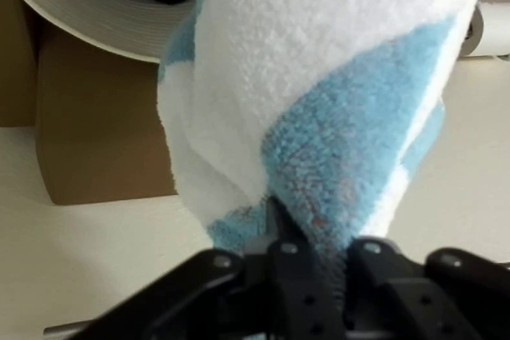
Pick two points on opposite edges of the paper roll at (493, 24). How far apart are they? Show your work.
Real span ≈ 11.3 cm
Opposite edges: (492, 55), (494, 3)
Apparent span = √((494 − 492)² + (55 − 3)²) = 52 px
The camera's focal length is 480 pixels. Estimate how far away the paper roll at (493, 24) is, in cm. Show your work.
Depth = focal length × real span / apparent span = 480 × 11.3 / 52 = 104.3 cm
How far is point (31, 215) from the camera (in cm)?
74.4
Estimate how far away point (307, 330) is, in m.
0.089
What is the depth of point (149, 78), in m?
0.725
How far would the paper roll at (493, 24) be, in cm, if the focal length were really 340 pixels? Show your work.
Depth = focal length × real span / apparent span = 340 × 11.3 / 52 = 73.9 cm
